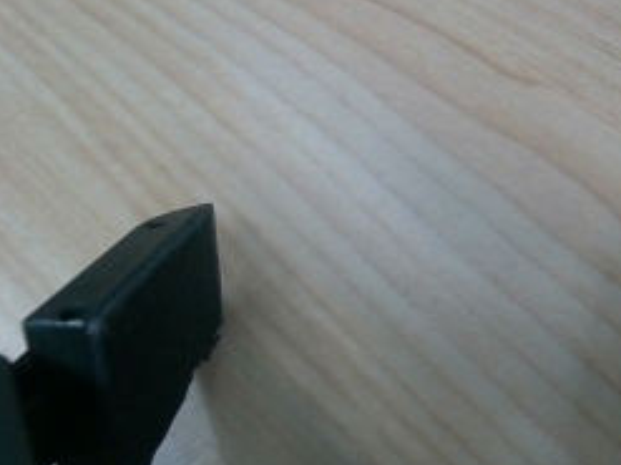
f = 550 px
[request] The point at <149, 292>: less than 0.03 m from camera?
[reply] No.
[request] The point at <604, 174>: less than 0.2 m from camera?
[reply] Yes.
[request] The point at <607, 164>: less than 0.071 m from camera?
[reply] No.
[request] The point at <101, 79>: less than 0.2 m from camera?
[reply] Yes.
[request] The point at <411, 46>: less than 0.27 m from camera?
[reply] Yes.
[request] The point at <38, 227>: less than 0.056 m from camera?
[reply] No.
